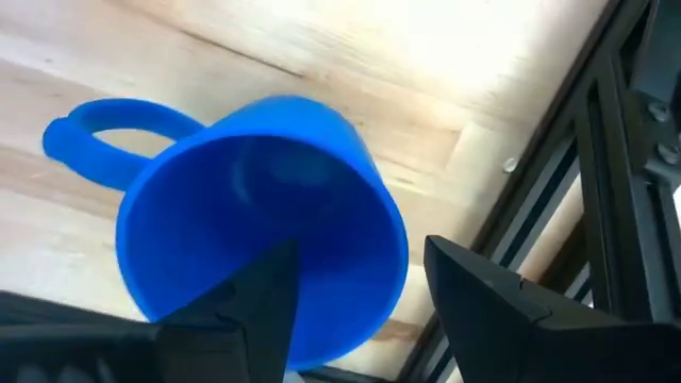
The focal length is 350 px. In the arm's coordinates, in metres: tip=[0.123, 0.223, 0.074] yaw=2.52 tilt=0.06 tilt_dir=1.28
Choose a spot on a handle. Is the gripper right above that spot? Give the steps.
Handle: at (102, 163)
Going straight down, the gripper lands at: (355, 161)
Gap right in the picture ~ -0.081 m
Gap up in the picture ~ 0.028 m
Picture right, in the arm's axes = (cos(yaw), sin(yaw)) = (cos(2.52), sin(2.52)) = (-0.813, 0.582)
Picture up, in the arm's axes = (-sin(yaw), cos(yaw)) = (-0.582, -0.813)
Move = gap right * picture right + gap up * picture up = -0.081 * (-0.813, 0.582) + 0.028 * (-0.582, -0.813) = (0.050, -0.070) m
New position = tip + move = (0.123, 0.223) + (0.050, -0.070) = (0.173, 0.153) m
Distance to move = sqrt(0.050**2 + (-0.070)**2) = 0.086 m
Lined up (within 0.02 m)? 0.086 >= 0.02, so no
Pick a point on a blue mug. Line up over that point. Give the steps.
Blue mug: at (261, 180)
Going straight down, the gripper lands at: (355, 161)
Gap right in the picture ~ -0.050 m
Gap up in the picture ~ -0.005 m
Picture right, in the arm's axes = (cos(yaw), sin(yaw)) = (cos(2.52), sin(2.52)) = (-0.813, 0.582)
Picture up, in the arm's axes = (-sin(yaw), cos(yaw)) = (-0.582, -0.813)
Move = gap right * picture right + gap up * picture up = -0.050 * (-0.813, 0.582) + (-0.005) * (-0.582, -0.813) = (0.044, -0.025) m
New position = tip + move = (0.123, 0.223) + (0.044, -0.025) = (0.167, 0.198) m
Distance to move = sqrt(0.044**2 + (-0.025)**2) = 0.051 m
Lined up already (within 0.02 m)? 0.051 >= 0.02, so no
